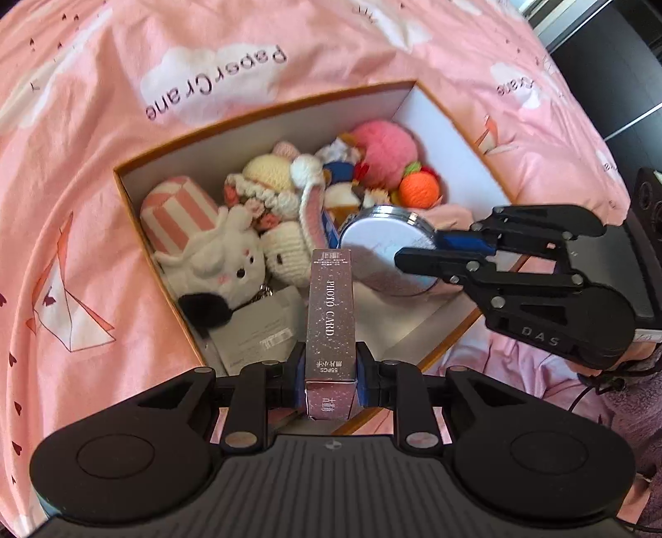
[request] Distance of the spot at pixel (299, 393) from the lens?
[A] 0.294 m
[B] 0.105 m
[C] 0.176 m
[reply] [B] 0.105 m
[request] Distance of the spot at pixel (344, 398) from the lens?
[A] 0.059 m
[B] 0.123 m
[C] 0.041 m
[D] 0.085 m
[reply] [B] 0.123 m
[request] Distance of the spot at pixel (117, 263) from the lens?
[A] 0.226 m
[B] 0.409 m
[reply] [A] 0.226 m
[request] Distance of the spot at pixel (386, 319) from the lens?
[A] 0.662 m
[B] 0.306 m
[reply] [B] 0.306 m
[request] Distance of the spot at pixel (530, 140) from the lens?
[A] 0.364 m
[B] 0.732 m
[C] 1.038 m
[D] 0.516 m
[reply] [A] 0.364 m
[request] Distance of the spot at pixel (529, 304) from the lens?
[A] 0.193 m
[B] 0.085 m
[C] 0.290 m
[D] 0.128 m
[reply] [D] 0.128 m
